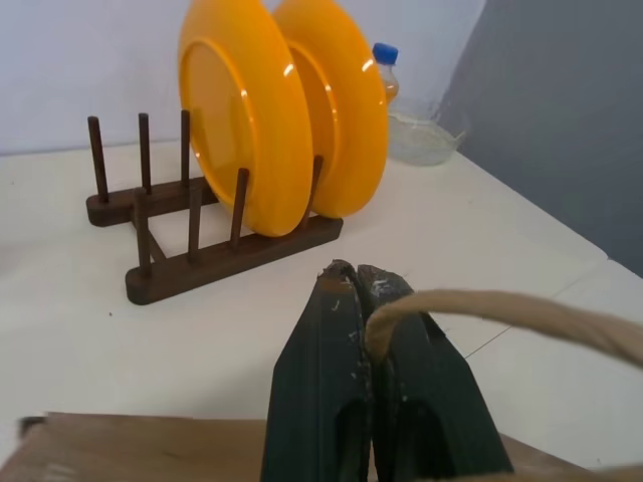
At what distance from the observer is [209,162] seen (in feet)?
1.190

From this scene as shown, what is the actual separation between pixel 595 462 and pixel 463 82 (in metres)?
0.643

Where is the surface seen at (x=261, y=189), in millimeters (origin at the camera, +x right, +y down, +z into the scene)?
(-44, -40, 291)

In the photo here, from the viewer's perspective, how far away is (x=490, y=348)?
343mm

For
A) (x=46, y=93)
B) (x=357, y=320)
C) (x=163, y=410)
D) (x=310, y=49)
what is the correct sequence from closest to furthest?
(x=357, y=320) < (x=163, y=410) < (x=310, y=49) < (x=46, y=93)

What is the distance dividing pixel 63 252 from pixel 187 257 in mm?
96

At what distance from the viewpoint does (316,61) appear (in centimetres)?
29.8

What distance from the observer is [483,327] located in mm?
362

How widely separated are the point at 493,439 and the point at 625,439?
0.347 metres

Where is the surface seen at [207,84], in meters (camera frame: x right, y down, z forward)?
(-0.087, -0.121, 0.302)

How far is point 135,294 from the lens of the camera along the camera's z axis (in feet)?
0.936

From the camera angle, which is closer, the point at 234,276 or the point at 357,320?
the point at 357,320

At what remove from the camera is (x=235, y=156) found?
0.997 ft

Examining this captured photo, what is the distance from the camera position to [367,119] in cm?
29.1

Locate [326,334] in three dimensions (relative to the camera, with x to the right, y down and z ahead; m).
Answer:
(0.001, 0.015, 0.067)

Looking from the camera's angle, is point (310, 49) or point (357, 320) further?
point (310, 49)

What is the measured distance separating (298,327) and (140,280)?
0.827 ft

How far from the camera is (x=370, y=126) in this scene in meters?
0.292

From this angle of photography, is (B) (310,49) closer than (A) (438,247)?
Yes

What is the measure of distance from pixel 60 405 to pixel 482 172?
632 millimetres

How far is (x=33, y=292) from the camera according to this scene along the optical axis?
276mm

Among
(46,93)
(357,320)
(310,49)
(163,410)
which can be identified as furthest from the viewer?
(46,93)

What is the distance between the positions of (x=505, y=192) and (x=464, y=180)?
0.067m
